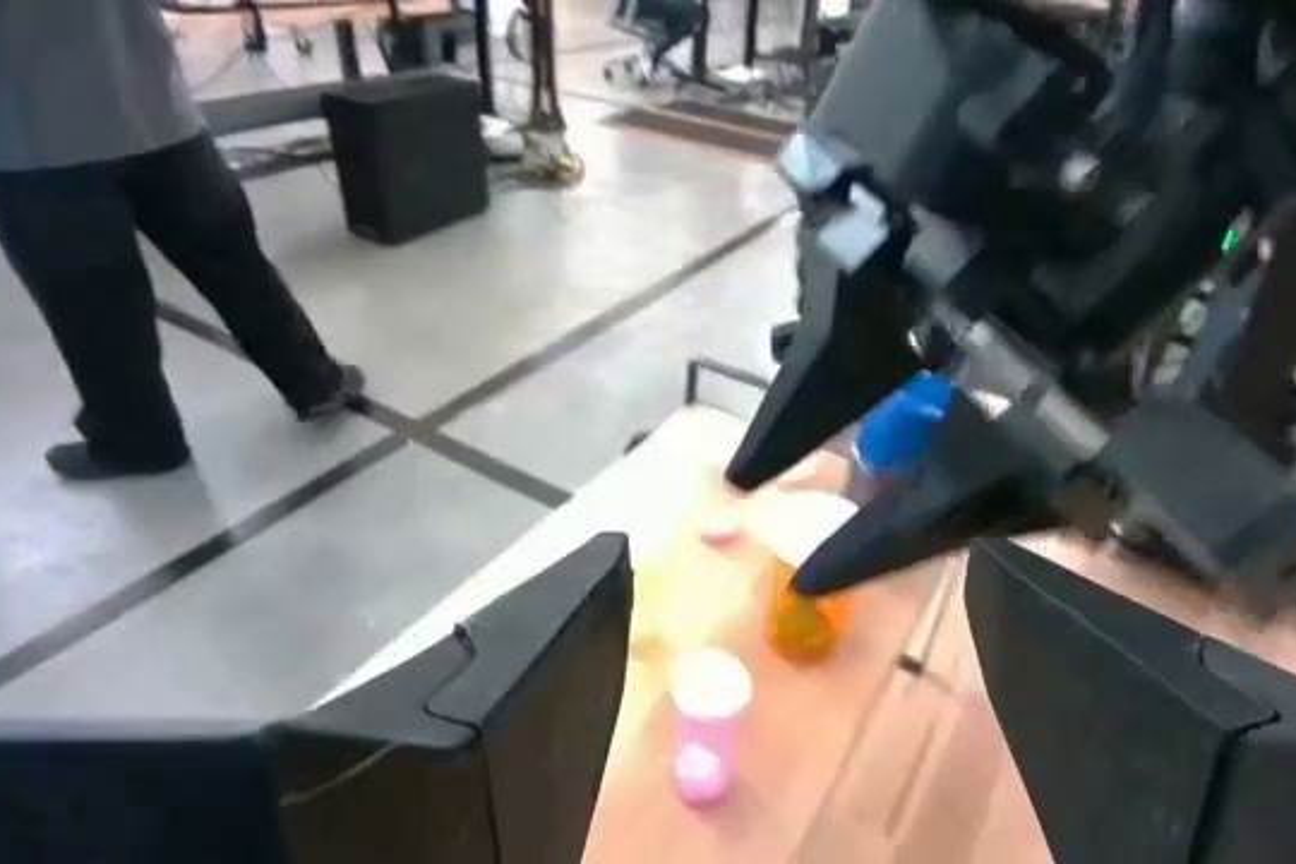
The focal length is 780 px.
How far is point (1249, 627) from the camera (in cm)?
60.5
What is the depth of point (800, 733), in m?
0.33
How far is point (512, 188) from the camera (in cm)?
395.0
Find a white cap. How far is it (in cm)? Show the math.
Location: (709, 680)
Opposite edges: (673, 685), (752, 685)
Size in the image = 752 - 673 = 79 px
Actual size: about 2.8 cm
Depth = focal length * actual size / size in the image = 780 * 2.8 / 79 = 27.6 cm
